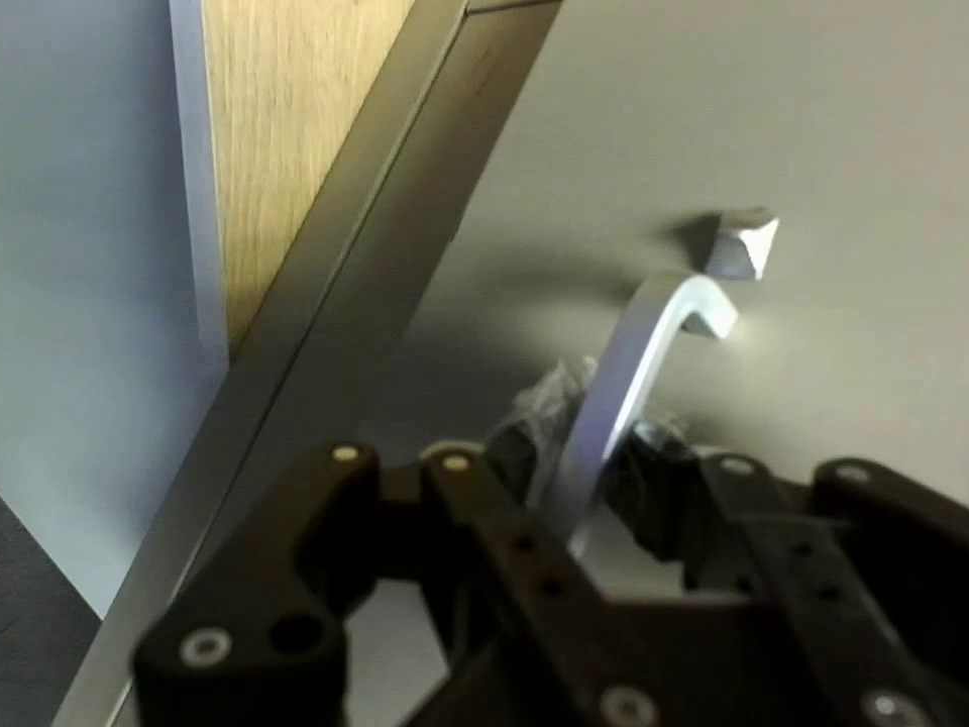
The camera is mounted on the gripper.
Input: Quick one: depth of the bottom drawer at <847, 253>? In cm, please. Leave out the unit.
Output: 17.2
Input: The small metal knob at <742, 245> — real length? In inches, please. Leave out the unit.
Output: 0.8
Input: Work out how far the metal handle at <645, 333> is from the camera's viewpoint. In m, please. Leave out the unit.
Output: 0.147
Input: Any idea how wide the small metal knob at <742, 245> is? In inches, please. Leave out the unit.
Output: 0.5
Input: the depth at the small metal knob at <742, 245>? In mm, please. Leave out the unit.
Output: 180
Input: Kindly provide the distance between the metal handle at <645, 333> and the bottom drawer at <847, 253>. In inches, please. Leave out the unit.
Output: 2.5
